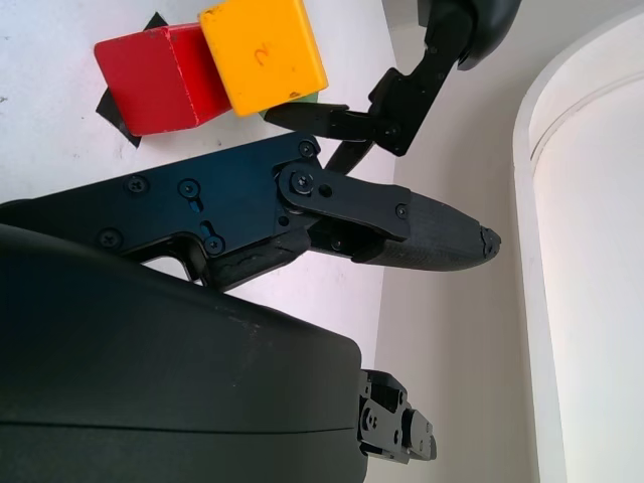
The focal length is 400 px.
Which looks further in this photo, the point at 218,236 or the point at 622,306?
the point at 622,306

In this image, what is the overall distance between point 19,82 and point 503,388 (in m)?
0.637

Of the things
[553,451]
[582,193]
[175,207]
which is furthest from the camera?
[582,193]

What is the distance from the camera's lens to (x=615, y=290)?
591mm

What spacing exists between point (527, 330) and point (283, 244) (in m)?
0.527

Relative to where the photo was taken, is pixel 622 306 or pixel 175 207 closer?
pixel 175 207

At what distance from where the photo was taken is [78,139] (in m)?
0.194

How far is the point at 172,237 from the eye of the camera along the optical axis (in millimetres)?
79

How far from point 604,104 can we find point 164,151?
31.13 inches

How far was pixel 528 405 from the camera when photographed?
50.5 centimetres

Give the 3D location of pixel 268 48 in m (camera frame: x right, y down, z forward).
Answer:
(-0.029, -0.090, 0.182)

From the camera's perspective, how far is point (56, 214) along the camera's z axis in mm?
70

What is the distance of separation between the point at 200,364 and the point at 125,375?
0.011 metres

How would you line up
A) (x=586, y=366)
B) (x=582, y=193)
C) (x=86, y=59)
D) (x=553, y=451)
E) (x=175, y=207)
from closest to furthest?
(x=175, y=207) → (x=86, y=59) → (x=553, y=451) → (x=586, y=366) → (x=582, y=193)

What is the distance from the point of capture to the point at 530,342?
515mm

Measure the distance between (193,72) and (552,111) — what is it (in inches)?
28.42

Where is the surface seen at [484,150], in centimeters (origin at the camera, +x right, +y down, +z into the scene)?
(30.5, -18.3, 77.9)

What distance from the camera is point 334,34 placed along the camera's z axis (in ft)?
1.741

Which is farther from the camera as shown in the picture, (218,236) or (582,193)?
(582,193)

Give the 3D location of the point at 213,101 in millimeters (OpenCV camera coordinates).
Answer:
(-62, -76, 211)

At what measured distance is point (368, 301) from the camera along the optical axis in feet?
2.104

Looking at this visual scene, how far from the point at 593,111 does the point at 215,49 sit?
772mm

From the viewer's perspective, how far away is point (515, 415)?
0.563 metres
